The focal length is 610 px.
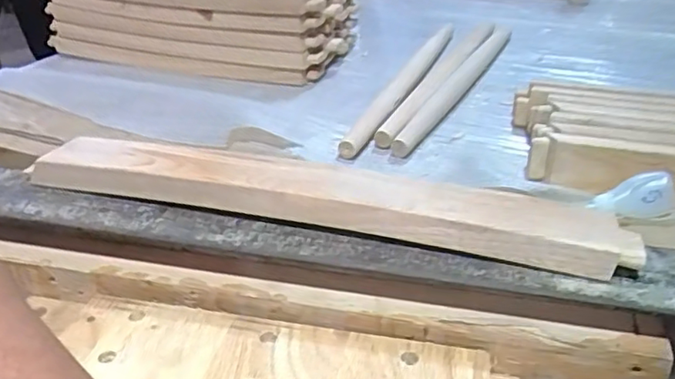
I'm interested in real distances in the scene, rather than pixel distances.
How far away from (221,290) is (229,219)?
0.044 meters

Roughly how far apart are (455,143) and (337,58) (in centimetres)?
27.0

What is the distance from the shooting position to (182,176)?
0.386 metres

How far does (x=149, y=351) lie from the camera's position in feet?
1.105

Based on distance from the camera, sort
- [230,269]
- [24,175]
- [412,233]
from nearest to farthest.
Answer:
[412,233] → [230,269] → [24,175]

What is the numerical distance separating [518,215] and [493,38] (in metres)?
0.544

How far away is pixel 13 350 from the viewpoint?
0.624 feet

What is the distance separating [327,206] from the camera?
35.3 cm

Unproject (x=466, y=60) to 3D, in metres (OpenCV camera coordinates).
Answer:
(0.160, -0.160, 0.754)

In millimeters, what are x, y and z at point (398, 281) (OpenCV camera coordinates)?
(37, 55, 364)

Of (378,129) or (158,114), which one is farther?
(158,114)

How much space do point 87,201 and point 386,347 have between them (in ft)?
0.720

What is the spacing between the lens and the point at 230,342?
1.113 ft

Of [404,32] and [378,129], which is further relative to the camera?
[404,32]

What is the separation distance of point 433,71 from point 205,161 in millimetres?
405

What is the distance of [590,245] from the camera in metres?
0.318

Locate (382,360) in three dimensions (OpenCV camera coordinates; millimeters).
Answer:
(24, 92, 326)

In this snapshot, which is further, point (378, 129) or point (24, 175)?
point (378, 129)

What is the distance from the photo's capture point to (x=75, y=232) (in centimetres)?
41.9

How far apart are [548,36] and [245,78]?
0.462 metres

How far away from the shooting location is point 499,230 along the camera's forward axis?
330 mm

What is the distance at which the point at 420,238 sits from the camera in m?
0.347

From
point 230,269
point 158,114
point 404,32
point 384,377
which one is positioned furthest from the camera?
point 404,32
